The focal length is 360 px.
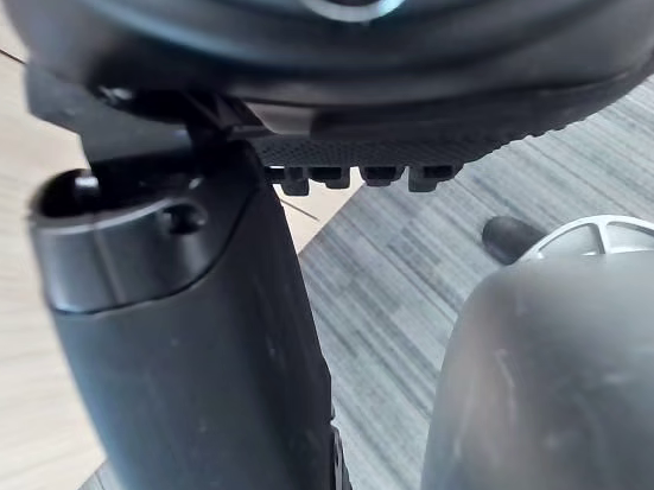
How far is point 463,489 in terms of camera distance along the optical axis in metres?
0.071

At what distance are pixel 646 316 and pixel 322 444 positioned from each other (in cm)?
10.8

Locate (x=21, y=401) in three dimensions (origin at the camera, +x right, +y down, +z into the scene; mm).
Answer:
(-394, 203, 452)

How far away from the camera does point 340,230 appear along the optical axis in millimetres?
698

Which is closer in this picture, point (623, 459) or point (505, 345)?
point (623, 459)

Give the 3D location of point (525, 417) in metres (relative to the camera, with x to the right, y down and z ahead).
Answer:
(0.043, 0.038, 0.076)

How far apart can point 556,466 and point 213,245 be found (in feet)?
0.324

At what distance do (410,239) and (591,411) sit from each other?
574mm

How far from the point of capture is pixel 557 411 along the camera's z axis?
0.252 ft

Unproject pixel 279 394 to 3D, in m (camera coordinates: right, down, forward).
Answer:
(-0.007, 0.023, 0.053)

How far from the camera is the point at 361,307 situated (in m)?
0.650

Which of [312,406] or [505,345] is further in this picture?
[505,345]

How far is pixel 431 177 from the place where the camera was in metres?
0.111

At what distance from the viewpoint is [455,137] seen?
65 mm

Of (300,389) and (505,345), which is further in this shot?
(505,345)

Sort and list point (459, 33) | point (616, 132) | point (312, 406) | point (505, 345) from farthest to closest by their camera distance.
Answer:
point (616, 132) → point (505, 345) → point (312, 406) → point (459, 33)

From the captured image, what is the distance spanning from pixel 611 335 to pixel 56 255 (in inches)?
5.03

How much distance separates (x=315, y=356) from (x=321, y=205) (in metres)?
0.619

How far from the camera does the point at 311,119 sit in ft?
0.183

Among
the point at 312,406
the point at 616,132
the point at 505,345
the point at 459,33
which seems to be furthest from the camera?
the point at 616,132

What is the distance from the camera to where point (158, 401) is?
0.046m

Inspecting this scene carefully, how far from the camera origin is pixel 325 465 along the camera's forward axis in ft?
0.212

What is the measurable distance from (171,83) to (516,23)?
0.043 metres
